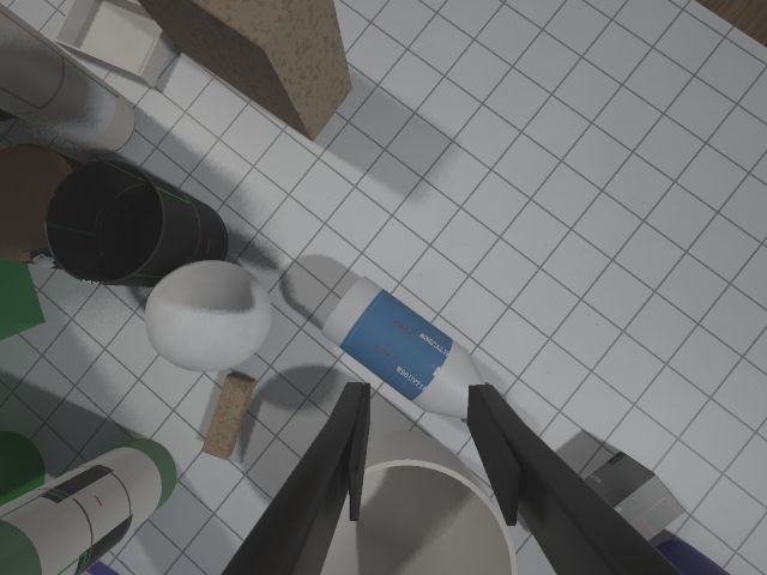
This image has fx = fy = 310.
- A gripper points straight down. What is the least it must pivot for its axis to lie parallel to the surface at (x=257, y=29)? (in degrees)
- 90°
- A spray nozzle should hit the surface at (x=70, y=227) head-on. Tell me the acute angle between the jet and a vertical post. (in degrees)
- 90°
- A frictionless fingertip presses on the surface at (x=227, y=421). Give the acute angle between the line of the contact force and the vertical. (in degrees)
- 0°
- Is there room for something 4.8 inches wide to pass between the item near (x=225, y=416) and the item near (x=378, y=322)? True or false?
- False
